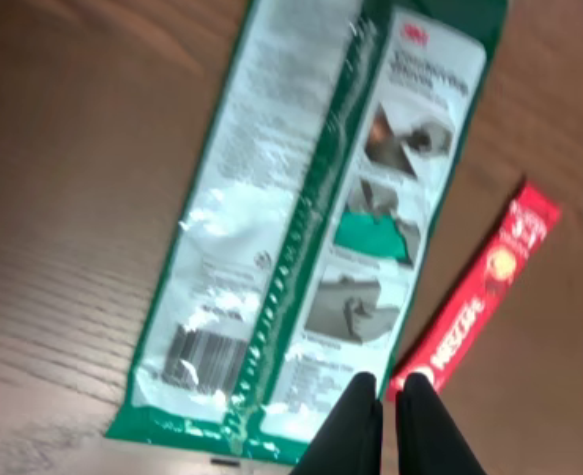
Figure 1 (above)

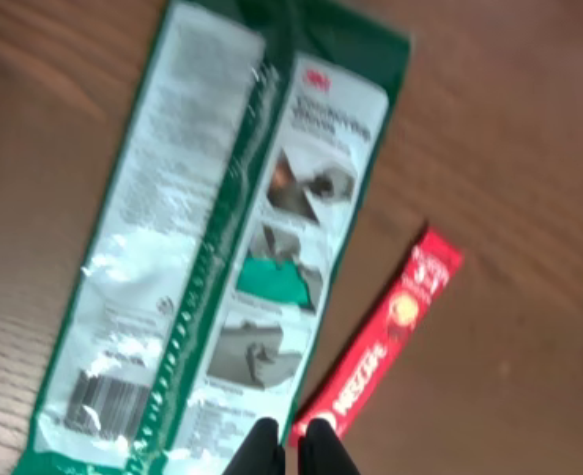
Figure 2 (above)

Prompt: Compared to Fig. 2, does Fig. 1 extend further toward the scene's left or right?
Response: Left.

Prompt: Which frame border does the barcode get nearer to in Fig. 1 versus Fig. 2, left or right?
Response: Right.

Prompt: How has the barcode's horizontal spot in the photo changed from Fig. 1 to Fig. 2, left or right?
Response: Left.

